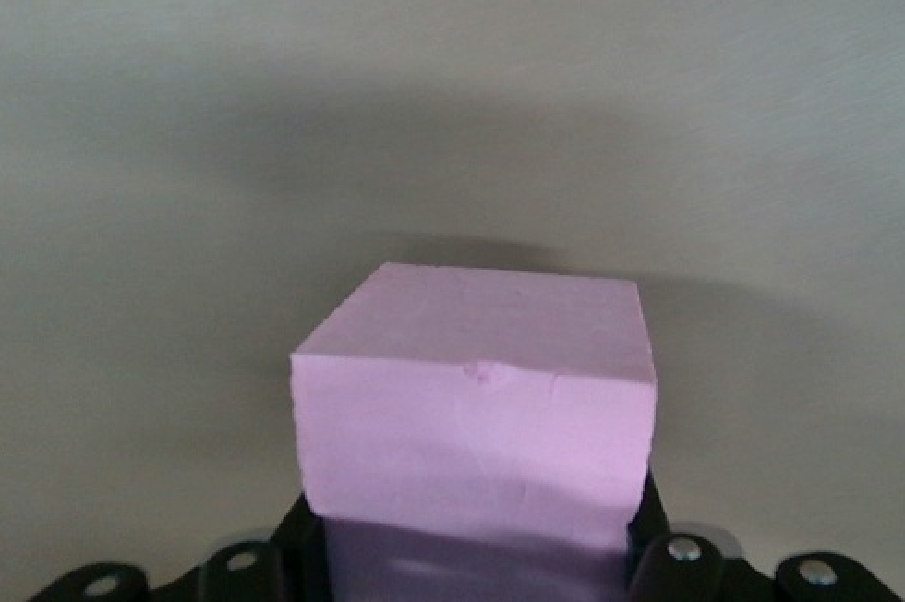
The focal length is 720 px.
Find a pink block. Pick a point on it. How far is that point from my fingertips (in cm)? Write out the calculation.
Where the fingertips would meet: pixel (485, 481), depth ~ 16.4 cm
Pink block: pixel (477, 403), depth ~ 11.5 cm
Ahead = object depth - fingertip depth = 11.5 - 16.4 = -4.9 cm
Right of the fingertips ~ 0.2 cm
Down from the fingertips ~ -3.0 cm
Total distance = sqrt(ahead**2 + right**2 + down**2) = sqrt((-4.9)**2 + 0.2**2 + (-3.0)**2) = 5.7 cm
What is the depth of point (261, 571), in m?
0.109
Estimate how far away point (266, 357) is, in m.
0.244
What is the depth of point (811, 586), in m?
0.102
